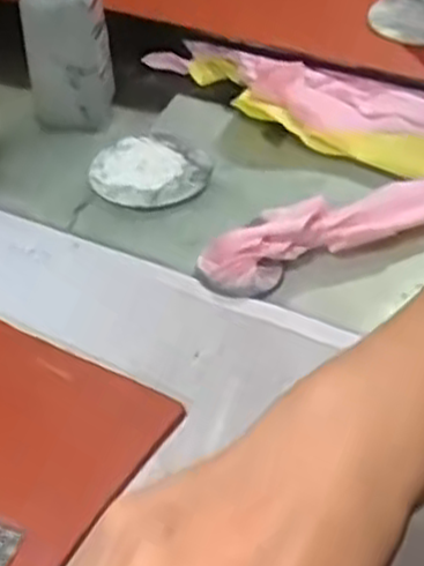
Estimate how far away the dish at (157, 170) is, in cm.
60.3
